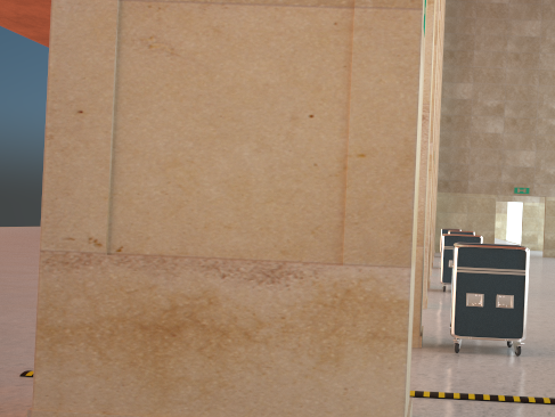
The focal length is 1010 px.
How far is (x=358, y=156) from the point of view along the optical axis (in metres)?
8.06

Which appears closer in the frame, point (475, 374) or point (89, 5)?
point (89, 5)

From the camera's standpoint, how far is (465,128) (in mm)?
61010

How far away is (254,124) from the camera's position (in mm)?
8220

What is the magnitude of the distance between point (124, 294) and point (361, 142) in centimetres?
228

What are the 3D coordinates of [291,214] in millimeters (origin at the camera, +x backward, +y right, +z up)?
(-8163, 114, -51)

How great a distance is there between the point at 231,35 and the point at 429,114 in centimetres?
674

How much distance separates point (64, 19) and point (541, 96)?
181 feet

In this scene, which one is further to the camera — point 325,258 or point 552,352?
point 552,352

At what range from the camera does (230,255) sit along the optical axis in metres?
8.24

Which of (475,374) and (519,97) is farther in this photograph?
(519,97)

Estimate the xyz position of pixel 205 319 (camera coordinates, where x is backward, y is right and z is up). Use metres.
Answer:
(-8.24, -0.57, -0.90)

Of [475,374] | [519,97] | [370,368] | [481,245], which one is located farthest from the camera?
[519,97]

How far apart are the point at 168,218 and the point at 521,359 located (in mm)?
6986

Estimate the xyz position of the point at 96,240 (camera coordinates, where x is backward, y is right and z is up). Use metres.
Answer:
(-8.39, -1.45, -0.26)

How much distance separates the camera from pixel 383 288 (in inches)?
315

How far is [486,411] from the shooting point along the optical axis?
31.7 ft

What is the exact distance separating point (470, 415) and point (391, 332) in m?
2.01

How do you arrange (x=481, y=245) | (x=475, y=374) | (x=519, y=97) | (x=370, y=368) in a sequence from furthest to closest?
(x=519, y=97) > (x=481, y=245) > (x=475, y=374) > (x=370, y=368)

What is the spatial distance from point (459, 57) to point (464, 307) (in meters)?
49.1

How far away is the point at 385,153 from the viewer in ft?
26.3

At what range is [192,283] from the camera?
27.1 ft

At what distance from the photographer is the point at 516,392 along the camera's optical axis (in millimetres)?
10836
